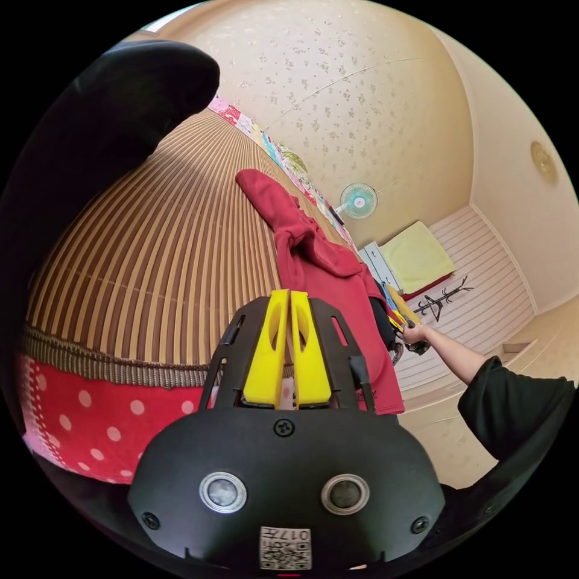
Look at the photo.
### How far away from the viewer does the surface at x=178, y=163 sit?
186 millimetres

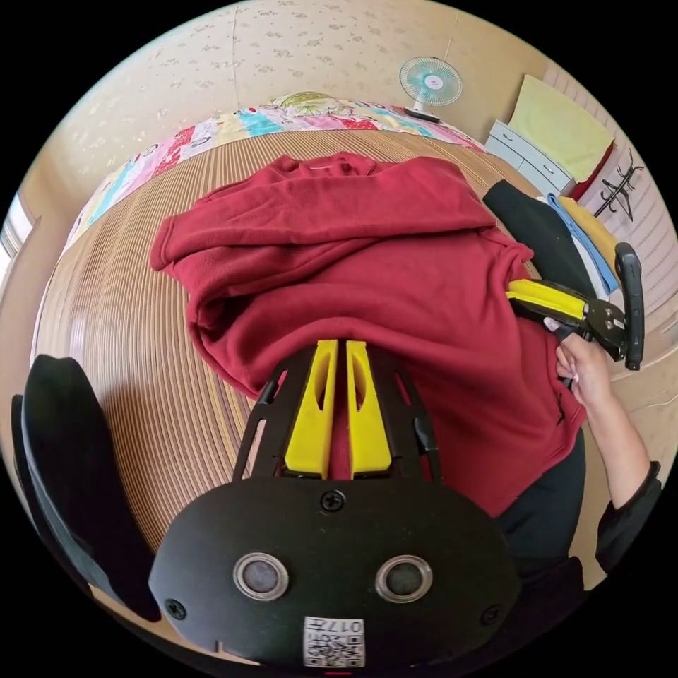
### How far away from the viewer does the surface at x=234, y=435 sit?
145 millimetres

